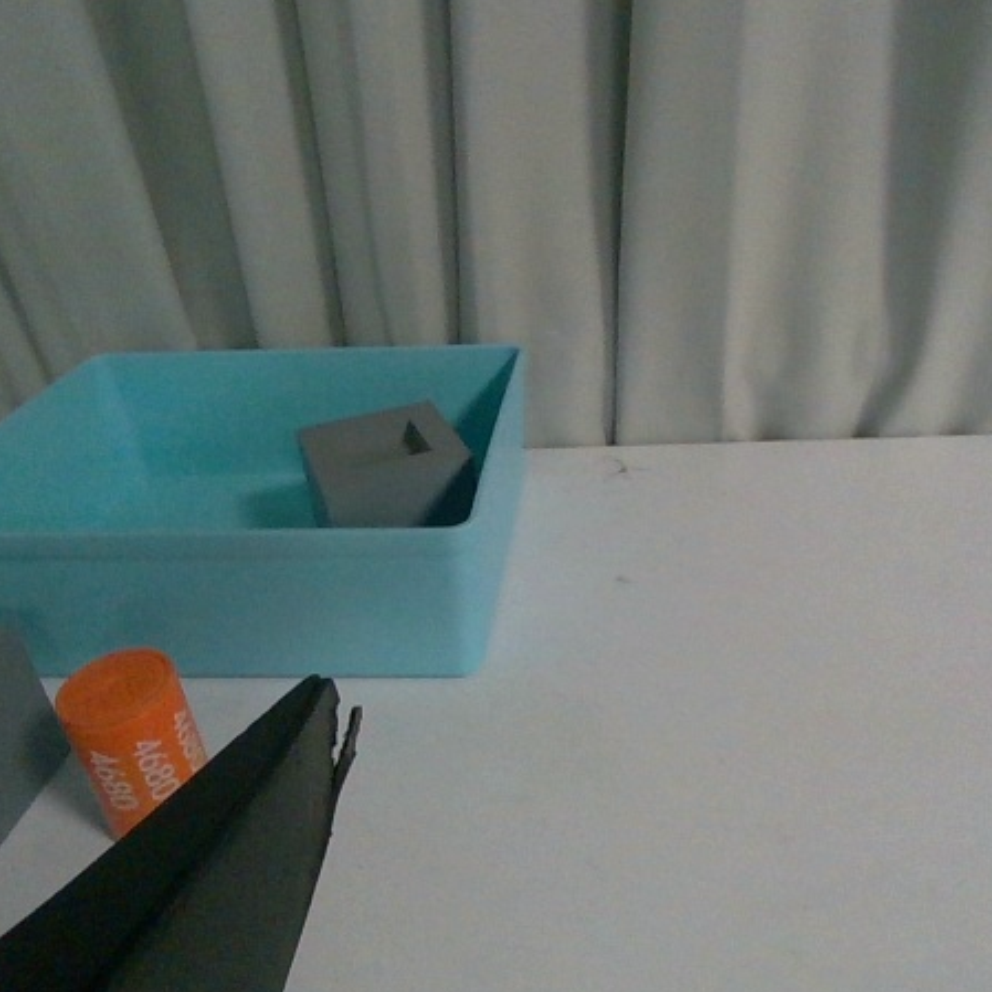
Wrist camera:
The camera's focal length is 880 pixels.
How much more forward travel do the fingers need to be level with the orange cylinder?

0.188 meters forward.

Which way is the orange cylinder, left or right of the gripper jaws?

Pretty sure it's left.

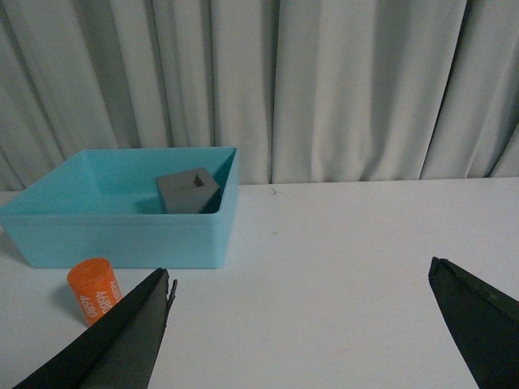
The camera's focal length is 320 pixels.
How much more forward travel do the fingers need to be level with the orange cylinder?

0.189 meters forward.

Which way is the orange cylinder, left or right of the gripper jaws?

Pretty sure it's left.

